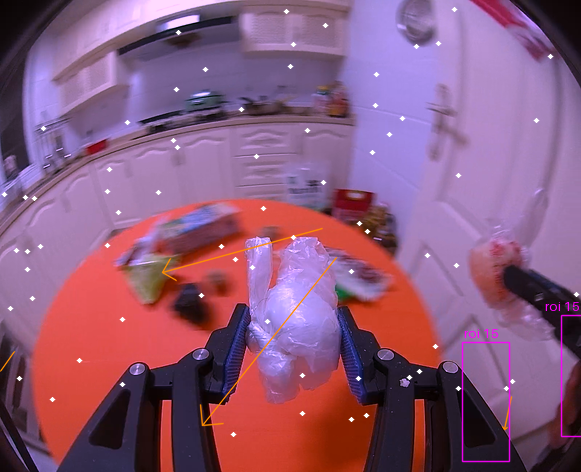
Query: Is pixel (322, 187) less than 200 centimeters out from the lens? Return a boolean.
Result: True
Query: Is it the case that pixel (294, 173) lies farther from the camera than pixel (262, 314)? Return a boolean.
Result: True
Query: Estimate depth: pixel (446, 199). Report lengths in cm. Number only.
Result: 51
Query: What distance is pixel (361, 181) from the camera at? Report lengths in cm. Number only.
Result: 135
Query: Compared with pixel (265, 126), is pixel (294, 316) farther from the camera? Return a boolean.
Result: False
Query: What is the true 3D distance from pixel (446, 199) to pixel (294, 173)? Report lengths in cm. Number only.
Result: 104
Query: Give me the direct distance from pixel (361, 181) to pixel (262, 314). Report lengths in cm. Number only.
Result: 141
